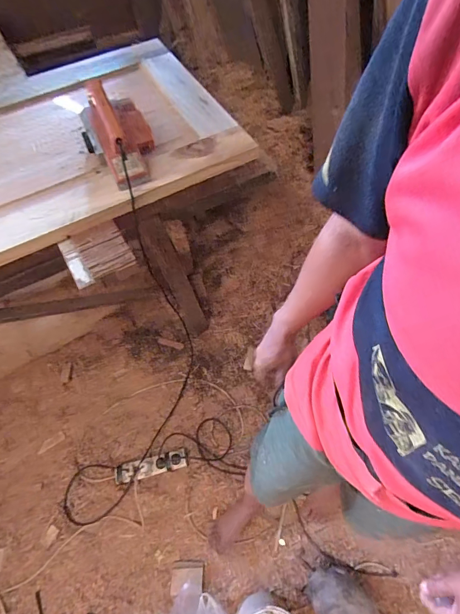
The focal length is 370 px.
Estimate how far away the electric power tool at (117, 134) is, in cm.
81.5
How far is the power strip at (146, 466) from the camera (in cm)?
126.9
